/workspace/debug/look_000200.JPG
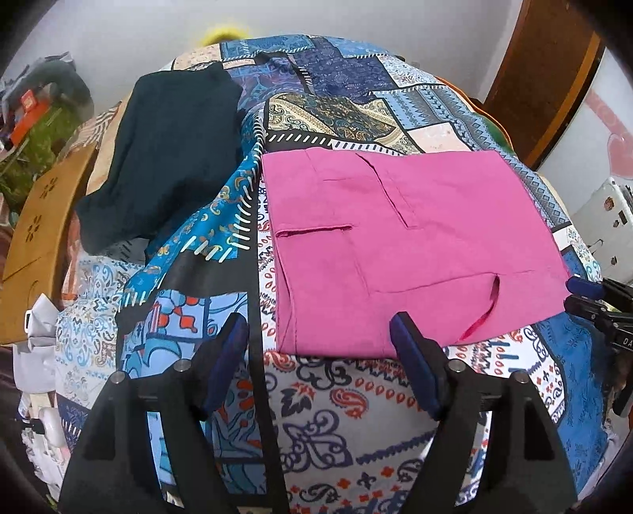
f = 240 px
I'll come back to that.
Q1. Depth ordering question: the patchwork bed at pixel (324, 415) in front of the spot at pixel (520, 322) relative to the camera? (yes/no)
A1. Yes.

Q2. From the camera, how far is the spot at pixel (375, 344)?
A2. 110mm.

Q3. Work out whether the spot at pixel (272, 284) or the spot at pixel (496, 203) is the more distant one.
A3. The spot at pixel (496, 203).

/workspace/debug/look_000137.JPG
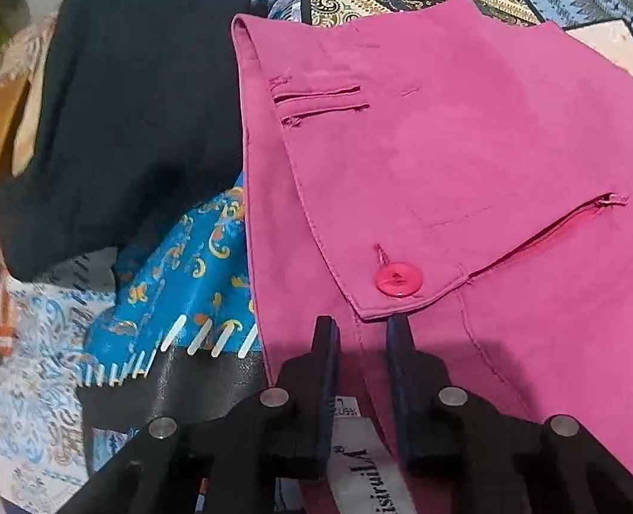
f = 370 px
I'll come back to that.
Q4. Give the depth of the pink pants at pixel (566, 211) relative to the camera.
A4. 126mm.

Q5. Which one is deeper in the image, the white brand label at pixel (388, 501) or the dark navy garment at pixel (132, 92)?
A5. The dark navy garment.

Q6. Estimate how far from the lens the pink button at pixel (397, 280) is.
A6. 119mm.

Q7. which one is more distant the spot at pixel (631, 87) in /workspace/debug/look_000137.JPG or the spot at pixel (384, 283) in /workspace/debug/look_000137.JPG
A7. The spot at pixel (631, 87) in /workspace/debug/look_000137.JPG.

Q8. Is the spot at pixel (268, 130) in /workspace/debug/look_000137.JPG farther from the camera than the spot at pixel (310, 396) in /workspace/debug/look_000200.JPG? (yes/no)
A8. Yes.

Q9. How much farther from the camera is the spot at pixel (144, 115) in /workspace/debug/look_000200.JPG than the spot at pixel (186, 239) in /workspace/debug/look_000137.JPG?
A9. 73mm.

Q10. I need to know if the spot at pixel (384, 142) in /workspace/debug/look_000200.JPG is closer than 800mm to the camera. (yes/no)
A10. Yes.

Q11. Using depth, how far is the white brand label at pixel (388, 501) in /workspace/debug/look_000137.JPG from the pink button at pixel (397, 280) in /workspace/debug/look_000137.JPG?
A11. 70mm.

